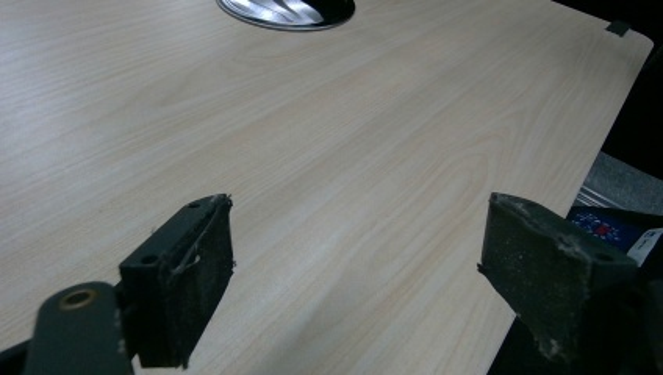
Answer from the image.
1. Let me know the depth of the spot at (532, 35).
Roughly 0.380 m.
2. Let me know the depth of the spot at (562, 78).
Roughly 0.321 m.
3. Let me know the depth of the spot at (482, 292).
Roughly 0.165 m.
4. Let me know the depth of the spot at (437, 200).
Roughly 0.200 m.
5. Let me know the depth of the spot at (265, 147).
Roughly 0.211 m.
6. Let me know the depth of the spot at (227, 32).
Roughly 0.300 m.
